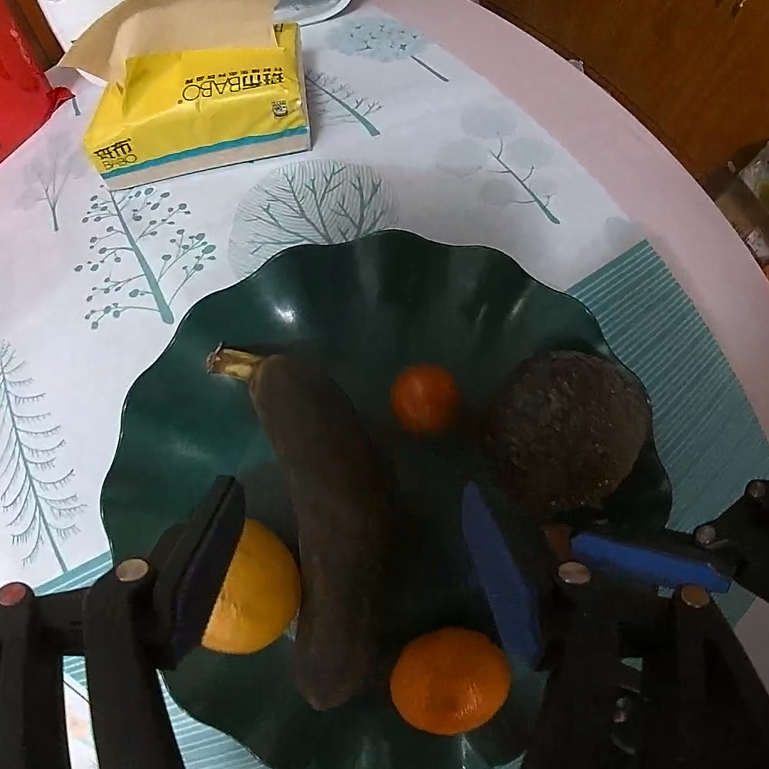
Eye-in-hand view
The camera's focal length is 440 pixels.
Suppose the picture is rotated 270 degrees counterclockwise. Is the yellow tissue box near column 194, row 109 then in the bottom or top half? top
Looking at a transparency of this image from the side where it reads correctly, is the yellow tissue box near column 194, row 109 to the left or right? left
